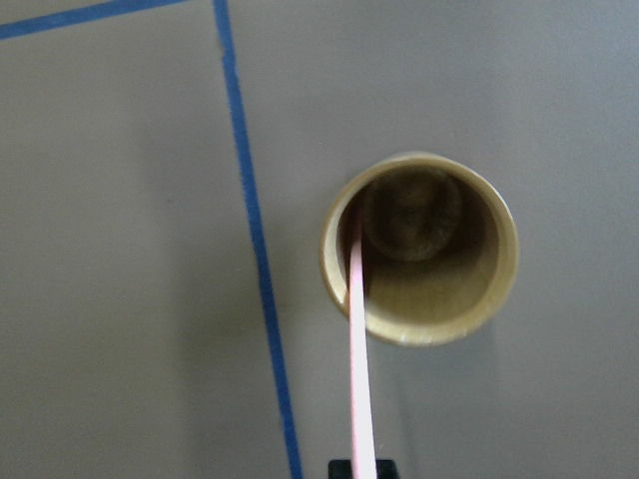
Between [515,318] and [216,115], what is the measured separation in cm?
25.2

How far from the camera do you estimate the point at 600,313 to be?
311 mm

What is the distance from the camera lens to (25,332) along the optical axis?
372mm

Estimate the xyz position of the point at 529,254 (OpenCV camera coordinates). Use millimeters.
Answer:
(141, 11, 311)

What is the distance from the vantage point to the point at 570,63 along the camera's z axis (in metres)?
0.291

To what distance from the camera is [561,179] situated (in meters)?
0.302

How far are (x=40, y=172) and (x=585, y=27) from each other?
1.281 ft

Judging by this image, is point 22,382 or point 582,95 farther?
point 22,382

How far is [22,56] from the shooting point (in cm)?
33.6

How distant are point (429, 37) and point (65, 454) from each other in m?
0.429

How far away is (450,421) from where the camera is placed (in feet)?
1.100

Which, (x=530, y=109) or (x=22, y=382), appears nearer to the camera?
(x=530, y=109)

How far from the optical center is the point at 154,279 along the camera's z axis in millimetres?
350

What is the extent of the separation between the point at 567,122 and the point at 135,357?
35.3 cm

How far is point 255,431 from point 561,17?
0.358 m

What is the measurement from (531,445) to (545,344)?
0.076 metres

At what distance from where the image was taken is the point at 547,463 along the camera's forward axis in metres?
0.330

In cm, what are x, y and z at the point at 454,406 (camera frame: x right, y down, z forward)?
(9.7, 12.2, 33.3)

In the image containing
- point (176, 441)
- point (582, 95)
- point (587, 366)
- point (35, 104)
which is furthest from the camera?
point (176, 441)

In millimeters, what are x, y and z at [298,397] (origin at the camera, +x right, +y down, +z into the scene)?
(-17, 121, 348)

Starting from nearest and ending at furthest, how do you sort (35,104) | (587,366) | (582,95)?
(582,95)
(587,366)
(35,104)

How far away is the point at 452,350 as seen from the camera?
0.327m
